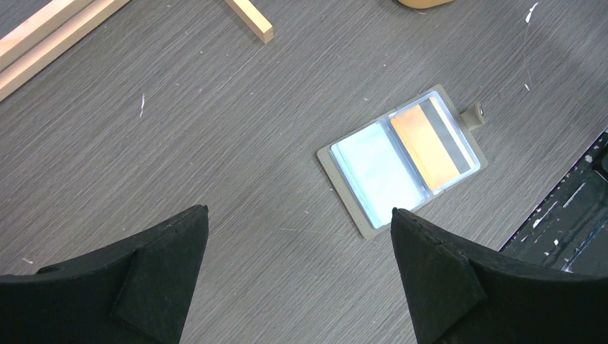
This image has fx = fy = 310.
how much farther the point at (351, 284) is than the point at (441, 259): 22.2 cm
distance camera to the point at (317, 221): 31.9 cm
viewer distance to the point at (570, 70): 35.1 cm
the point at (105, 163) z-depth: 31.3 cm
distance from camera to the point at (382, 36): 34.2 cm
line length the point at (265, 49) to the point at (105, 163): 20.4 cm
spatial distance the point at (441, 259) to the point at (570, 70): 39.6 cm
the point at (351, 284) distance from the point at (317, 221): 7.3 cm
